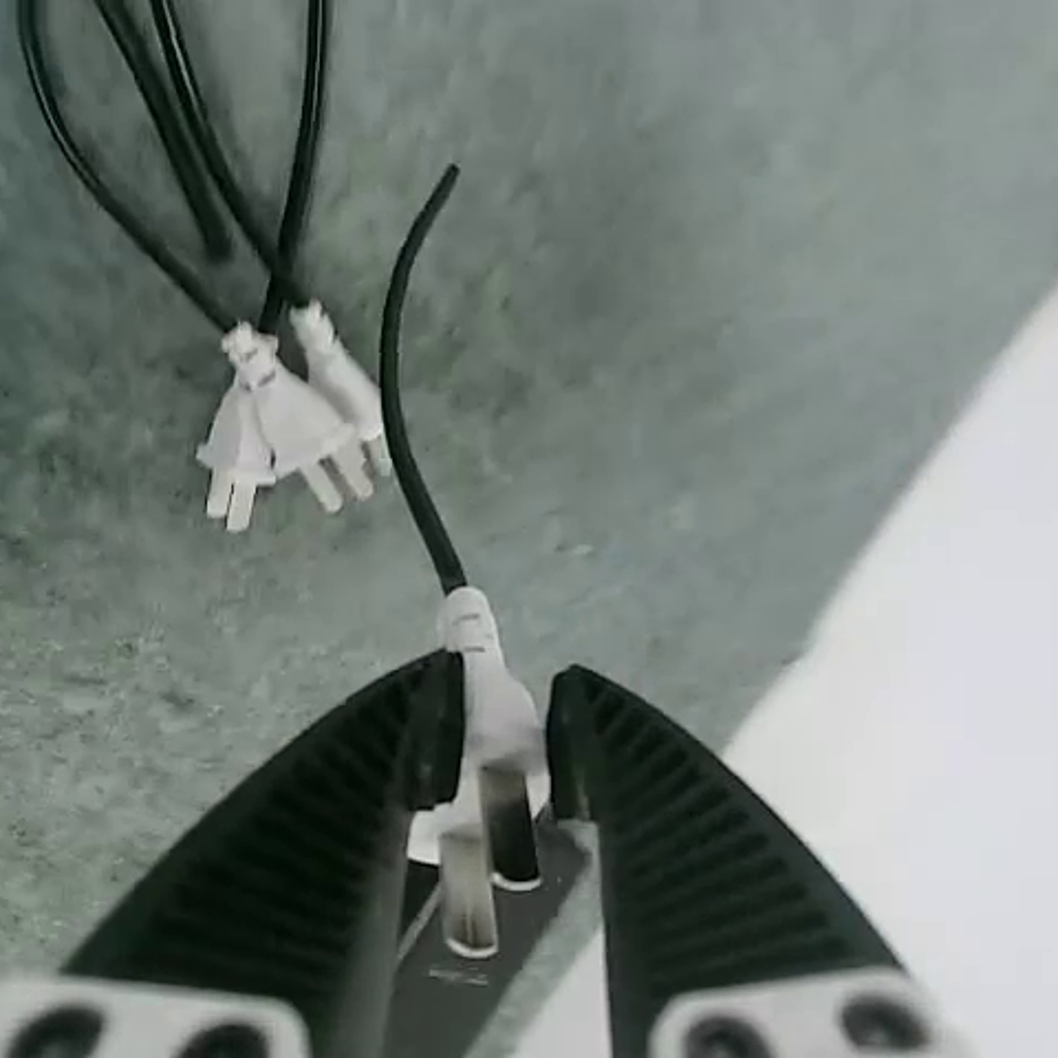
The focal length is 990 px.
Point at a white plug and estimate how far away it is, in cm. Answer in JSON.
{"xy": [309, 439], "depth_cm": 28.1}
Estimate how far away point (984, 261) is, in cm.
46.0
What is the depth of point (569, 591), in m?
0.373
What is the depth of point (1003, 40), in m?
0.421
